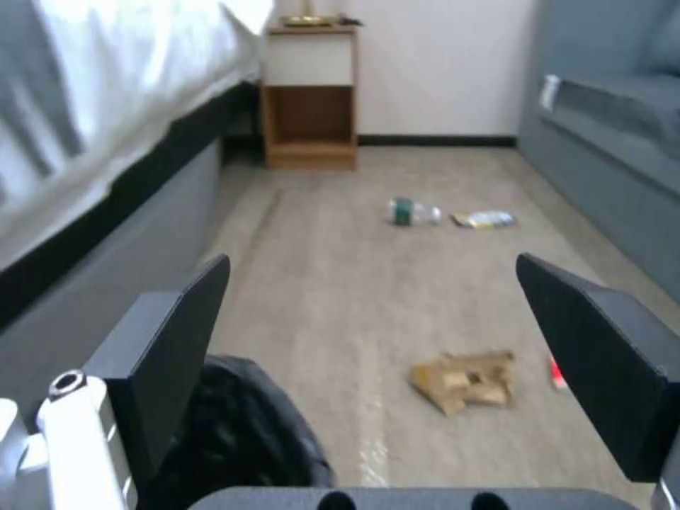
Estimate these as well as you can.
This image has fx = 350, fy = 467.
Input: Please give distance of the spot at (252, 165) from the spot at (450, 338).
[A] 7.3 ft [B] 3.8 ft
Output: [B] 3.8 ft
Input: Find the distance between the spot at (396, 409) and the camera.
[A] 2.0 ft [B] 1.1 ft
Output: [A] 2.0 ft
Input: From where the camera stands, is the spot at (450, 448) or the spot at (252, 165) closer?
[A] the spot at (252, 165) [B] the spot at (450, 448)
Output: [B] the spot at (450, 448)
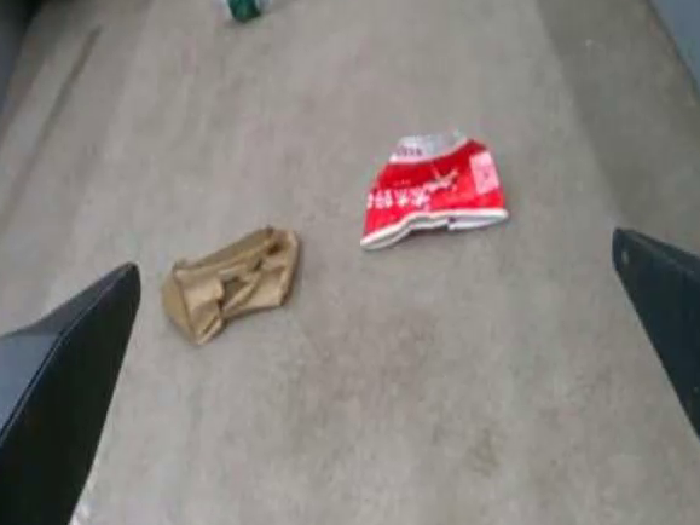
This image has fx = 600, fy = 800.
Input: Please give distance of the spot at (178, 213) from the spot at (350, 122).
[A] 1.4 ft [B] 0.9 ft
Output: [B] 0.9 ft
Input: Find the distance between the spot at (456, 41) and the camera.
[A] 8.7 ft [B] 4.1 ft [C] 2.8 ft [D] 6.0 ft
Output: [C] 2.8 ft
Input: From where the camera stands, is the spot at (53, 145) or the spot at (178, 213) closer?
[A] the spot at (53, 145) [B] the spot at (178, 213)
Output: [B] the spot at (178, 213)
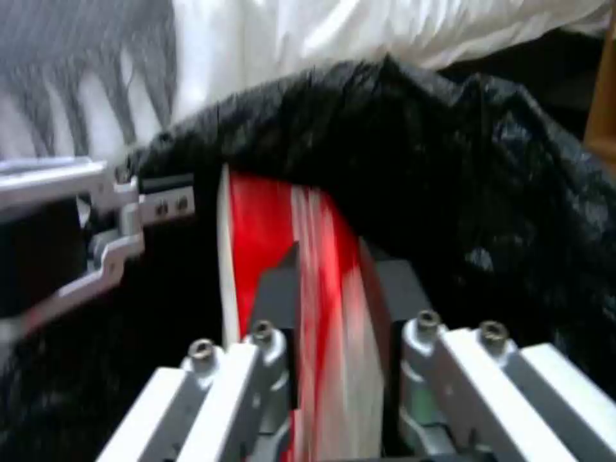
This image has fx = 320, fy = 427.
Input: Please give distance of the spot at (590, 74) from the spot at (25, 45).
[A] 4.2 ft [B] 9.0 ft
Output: [A] 4.2 ft
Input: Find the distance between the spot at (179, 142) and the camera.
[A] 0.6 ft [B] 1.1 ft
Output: [A] 0.6 ft
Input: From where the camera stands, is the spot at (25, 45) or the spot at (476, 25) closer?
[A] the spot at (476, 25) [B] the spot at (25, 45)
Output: [B] the spot at (25, 45)
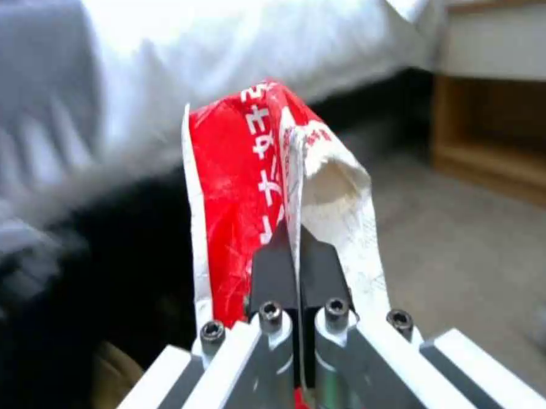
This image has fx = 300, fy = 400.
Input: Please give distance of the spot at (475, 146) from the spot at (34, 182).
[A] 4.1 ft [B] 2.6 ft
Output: [A] 4.1 ft
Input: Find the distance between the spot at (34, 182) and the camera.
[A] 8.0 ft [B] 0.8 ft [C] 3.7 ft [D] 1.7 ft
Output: [D] 1.7 ft
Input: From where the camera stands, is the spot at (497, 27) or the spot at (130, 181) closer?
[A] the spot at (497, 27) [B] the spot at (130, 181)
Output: [B] the spot at (130, 181)
